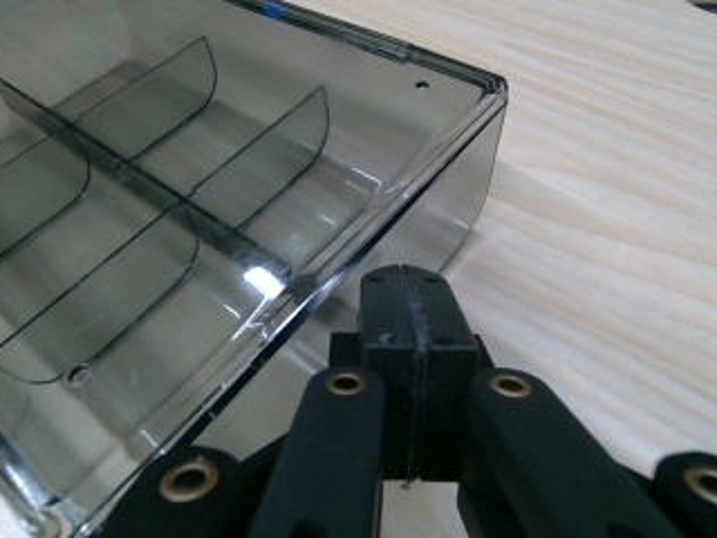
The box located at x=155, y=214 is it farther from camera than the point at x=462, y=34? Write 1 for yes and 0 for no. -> 0
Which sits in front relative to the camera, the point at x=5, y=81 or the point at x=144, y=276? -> the point at x=144, y=276
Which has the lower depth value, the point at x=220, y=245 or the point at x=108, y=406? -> the point at x=108, y=406
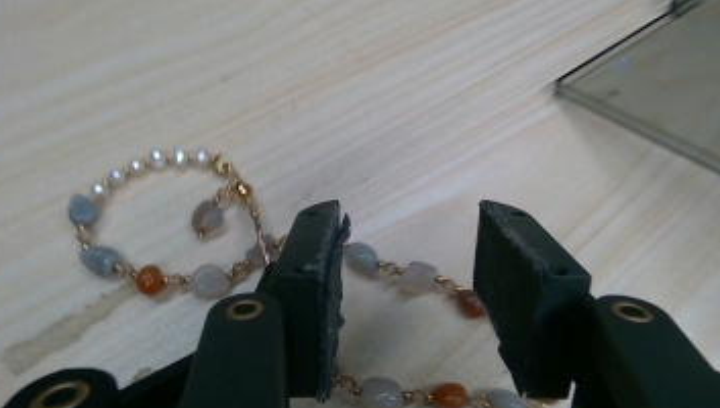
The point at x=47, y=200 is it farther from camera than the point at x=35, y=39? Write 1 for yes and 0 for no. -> 0
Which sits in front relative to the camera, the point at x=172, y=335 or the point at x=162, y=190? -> the point at x=172, y=335
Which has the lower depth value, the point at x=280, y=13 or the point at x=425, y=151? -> the point at x=425, y=151
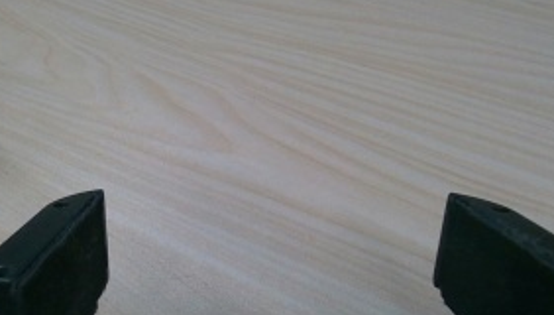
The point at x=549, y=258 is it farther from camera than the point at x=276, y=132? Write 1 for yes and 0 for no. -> 0
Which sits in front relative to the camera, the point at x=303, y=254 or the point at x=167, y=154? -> the point at x=303, y=254
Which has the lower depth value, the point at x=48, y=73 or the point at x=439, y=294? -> the point at x=439, y=294
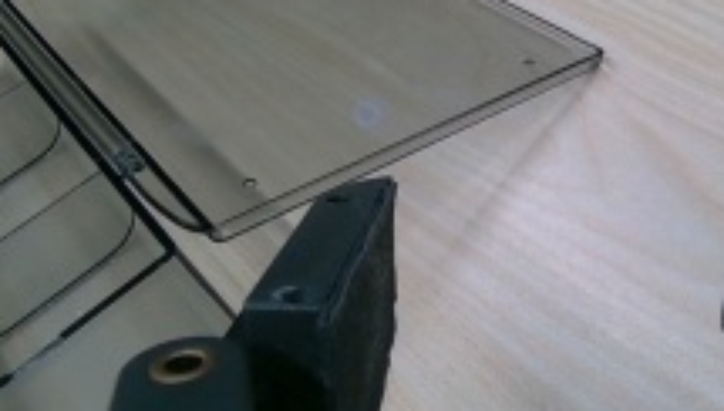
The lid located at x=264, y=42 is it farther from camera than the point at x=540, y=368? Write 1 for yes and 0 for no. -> 1
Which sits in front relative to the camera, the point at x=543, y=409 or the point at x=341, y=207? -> the point at x=341, y=207
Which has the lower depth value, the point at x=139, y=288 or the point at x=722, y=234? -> the point at x=722, y=234
